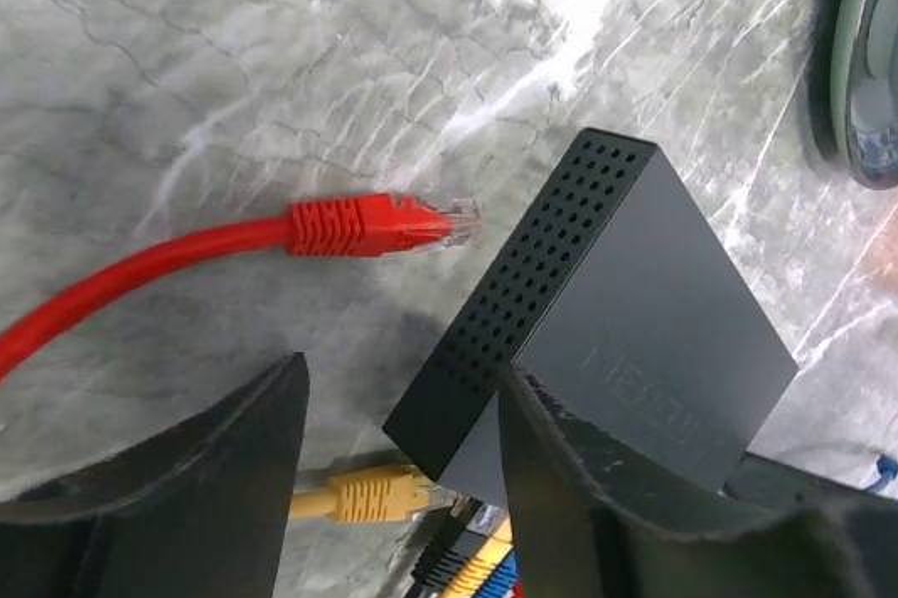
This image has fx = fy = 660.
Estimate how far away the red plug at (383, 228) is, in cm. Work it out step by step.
True span ≈ 1.2 cm
Endpoints: (383, 194), (383, 253)
Apparent span = 253 - 194 = 59 px
Depth = focal length · true span / apparent span = 660 · 1.2 / 59 = 13.4 cm
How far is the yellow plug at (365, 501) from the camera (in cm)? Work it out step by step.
True span ≈ 1.3 cm
Endpoints: (364, 470), (366, 520)
Apparent span = √((366 - 364)² + (520 - 470)²) = 50 px
Depth = focal length · true span / apparent span = 660 · 1.3 / 50 = 17.2 cm
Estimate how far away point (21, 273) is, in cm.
11.3
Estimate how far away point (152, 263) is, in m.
0.122
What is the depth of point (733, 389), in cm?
23.3
